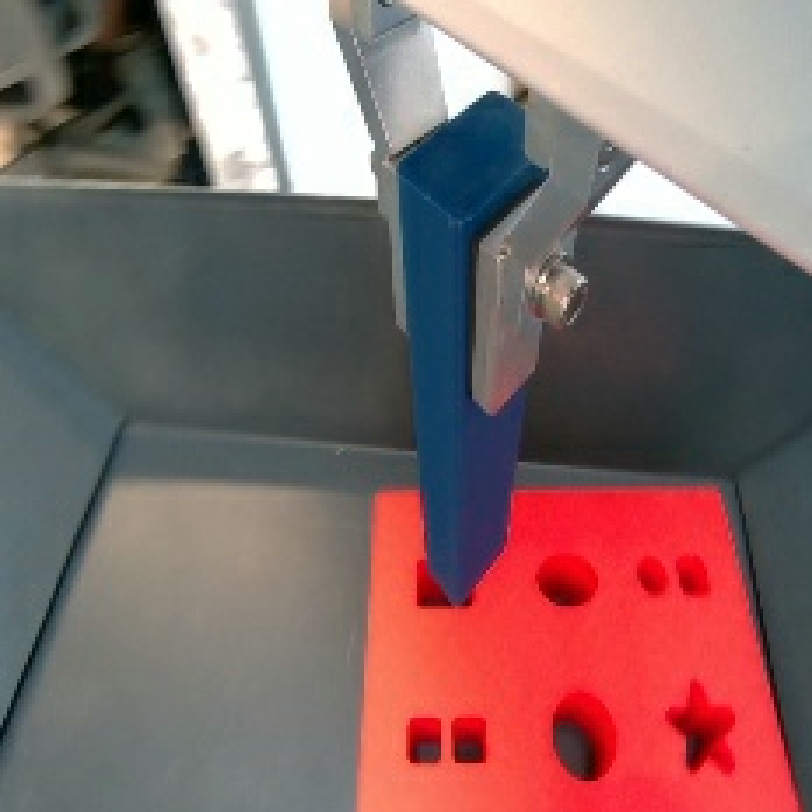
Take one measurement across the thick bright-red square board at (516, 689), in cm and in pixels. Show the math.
True span ≈ 22.9 cm
Endpoints: (365, 689), (768, 689)
Span in the image = 768 − 365 = 403 px
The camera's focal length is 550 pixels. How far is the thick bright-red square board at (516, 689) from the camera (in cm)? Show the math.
Distance from the camera = focal length × true span / span in the image = 550 × 22.9 / 403 = 31.3 cm
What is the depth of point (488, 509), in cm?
20.4
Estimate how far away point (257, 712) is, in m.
0.35
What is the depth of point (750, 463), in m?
0.41
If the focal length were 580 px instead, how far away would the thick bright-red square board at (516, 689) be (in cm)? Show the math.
Distance from the camera = focal length × true span / span in the image = 580 × 22.9 / 403 = 33.0 cm
